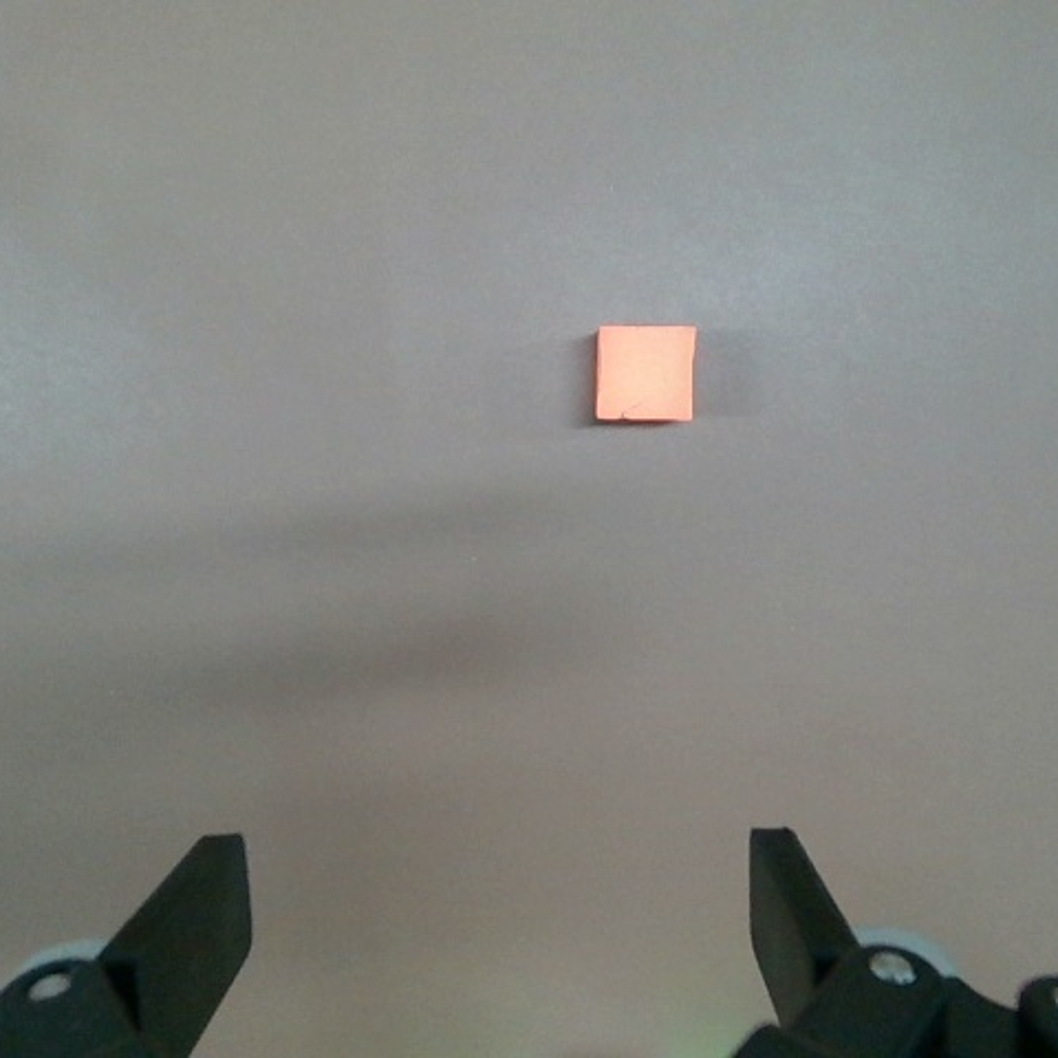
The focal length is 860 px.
Depth estimate for the orange block, please. Answer in meters. Answer: 0.573m.
will need to grip the orange block, how wide is it
Answer in meters. Answer: Approximately 0.070m.
